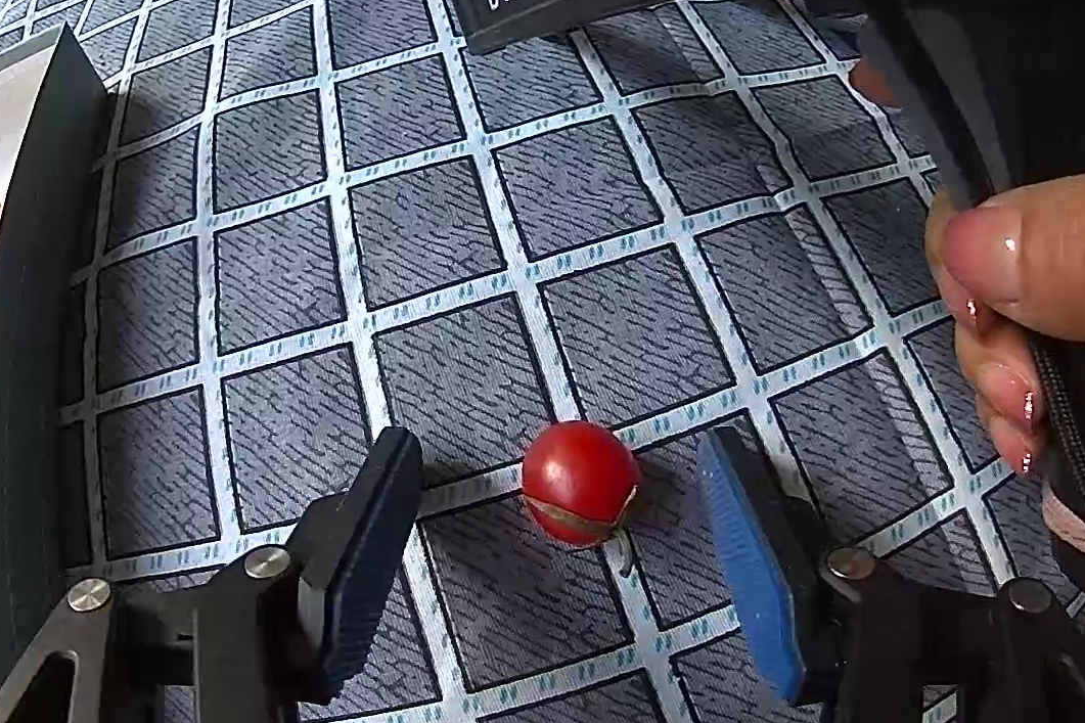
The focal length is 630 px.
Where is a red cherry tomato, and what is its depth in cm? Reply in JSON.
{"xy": [579, 483], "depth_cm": 10.6}
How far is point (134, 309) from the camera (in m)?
0.140
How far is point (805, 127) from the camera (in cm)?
16.8
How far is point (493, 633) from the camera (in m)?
0.109
